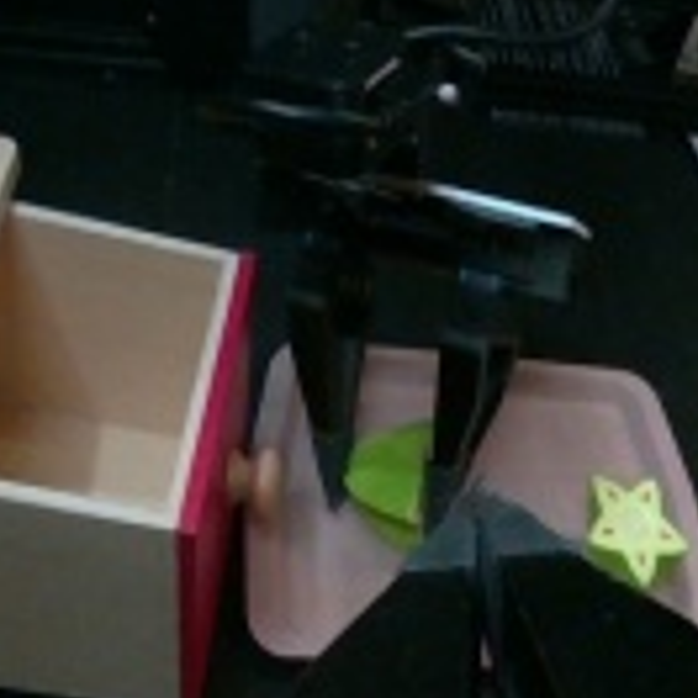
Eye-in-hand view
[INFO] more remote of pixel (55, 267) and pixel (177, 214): pixel (177, 214)
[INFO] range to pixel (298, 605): 37.4 cm
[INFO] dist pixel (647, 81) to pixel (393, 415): 38.2 cm
